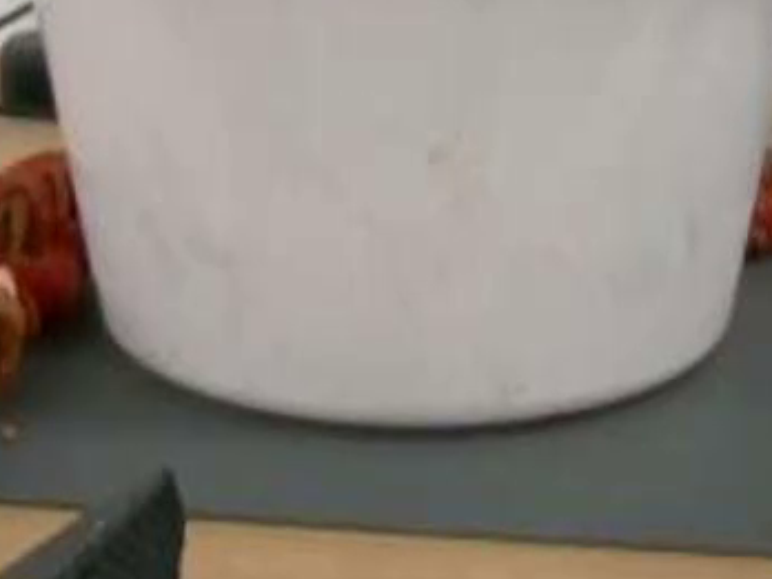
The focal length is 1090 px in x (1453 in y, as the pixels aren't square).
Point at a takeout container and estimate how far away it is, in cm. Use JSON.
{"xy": [420, 147], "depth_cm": 22.6}
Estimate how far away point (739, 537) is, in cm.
21.9
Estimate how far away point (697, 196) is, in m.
0.263
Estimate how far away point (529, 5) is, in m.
0.218
